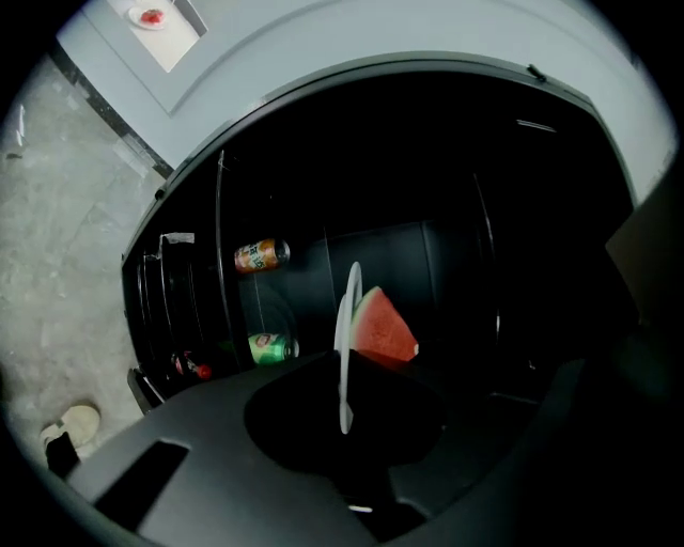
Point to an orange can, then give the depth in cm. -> 261,255, 30.3 cm
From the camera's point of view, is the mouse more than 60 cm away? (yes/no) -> No mouse visible.
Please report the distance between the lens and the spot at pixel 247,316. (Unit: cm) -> 38.7 cm.
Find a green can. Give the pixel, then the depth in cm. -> 269,345, 28.1 cm
